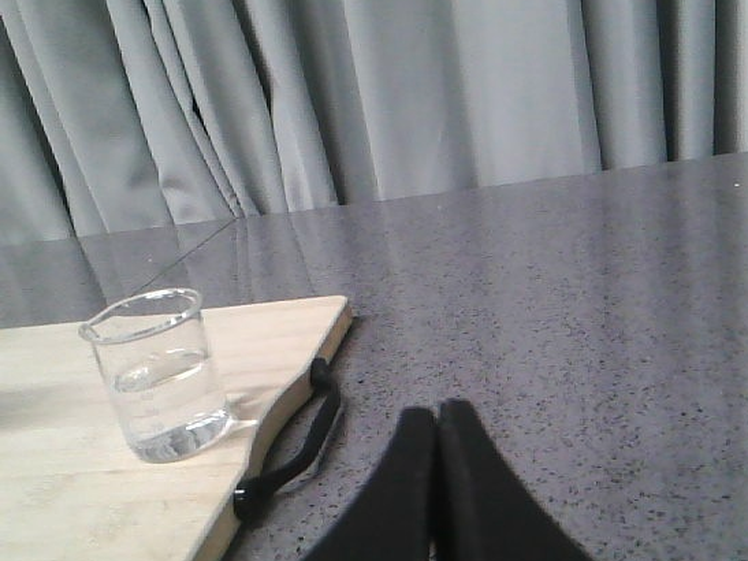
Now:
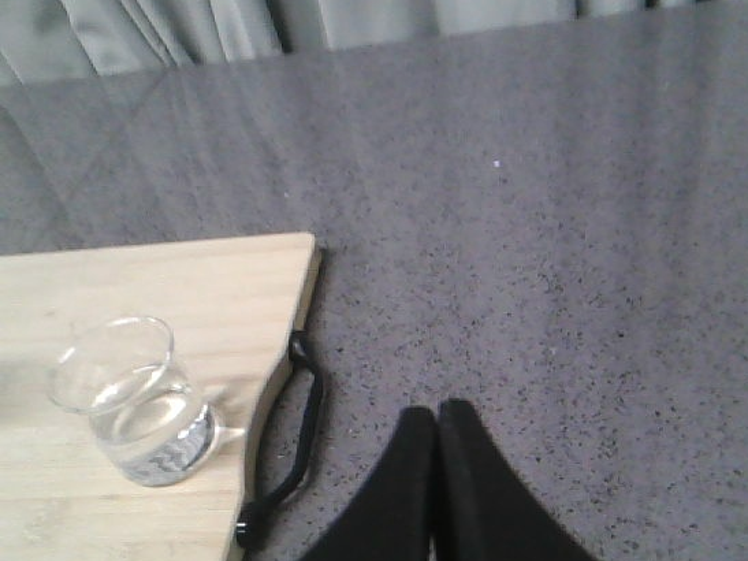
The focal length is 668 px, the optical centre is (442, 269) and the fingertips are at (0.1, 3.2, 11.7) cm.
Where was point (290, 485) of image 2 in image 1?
[294, 467]
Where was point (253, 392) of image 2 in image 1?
[271, 395]
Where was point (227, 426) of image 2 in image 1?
[240, 419]
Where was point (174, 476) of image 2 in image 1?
[182, 455]
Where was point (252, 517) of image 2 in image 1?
[252, 489]
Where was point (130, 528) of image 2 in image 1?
[129, 492]
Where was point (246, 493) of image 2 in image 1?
[250, 468]
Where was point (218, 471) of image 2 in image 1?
[225, 450]
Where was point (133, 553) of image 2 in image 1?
[126, 510]
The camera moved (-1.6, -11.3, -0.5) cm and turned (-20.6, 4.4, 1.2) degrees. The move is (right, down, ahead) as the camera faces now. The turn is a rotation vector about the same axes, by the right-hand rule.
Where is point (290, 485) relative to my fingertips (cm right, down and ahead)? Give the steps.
In image 1: (294, 467)
Lens distortion: small
Without the rotation = (294, 467) rotated by (20.6, -4.4, -1.2) degrees = (247, 226)
Disparity in y = 226 − 485 = -259 px
Pixels from centre = 226 − 269 = -43 px
Depth = (focal length × move down − pixels from centre × move ahead) / disparity = (668 × (-11.3) − (-43) × (-0.5)) / (-259) = (-7548.4 − 21.5) / (-259) = -7569.9 / (-259) = 29.2 cm
Right of the camera = (x − centre x) × depth / focal length = (290 − 442) × 29.2 / 668 = -6.6 cm
Down from the camera = (y − centre y) × depth / focal length = (485 − 269) × 29.2 / 668 = 9.4 cm
Offset = (right, down, depth) − fingertips = (-6.6, 9.4, 29.2) − (0.1, 3.2, 11.7) = (-6.7, 6.2, 17.5) cm
If I closed now, would that point be between the fingertips? no
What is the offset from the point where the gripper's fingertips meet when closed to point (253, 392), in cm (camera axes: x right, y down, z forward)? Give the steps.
In image 1: (271, 395)
Lens distortion: small
Without the rotation = (271, 395) rotated by (20.6, -4.4, -1.2) degrees = (216, 156)
Disparity in y = 156 − 392 = -236 px
Pixels from centre = 156 − 269 = -113 px
Depth = (focal length × move down − pixels from centre × move ahead) / disparity = (668 × (-11.3) − (-113) × (-0.5)) / (-236) = (-7548.4 − 56.5) / (-236) = -7604.9 / (-236) = 32.2 cm
Right of the camera = (x − centre x) × depth / focal length = (253 − 442) × 32.2 / 668 = -9.1 cm
Down from the camera = (y − centre y) × depth / focal length = (392 − 269) × 32.2 / 668 = 5.9 cm
Offset = (right, down, depth) − fingertips = (-9.1, 5.9, 32.2) − (0.1, 3.2, 11.7) = (-9.2, 2.7, 20.5) cm
If I closed now, would that point be between the fingertips? no
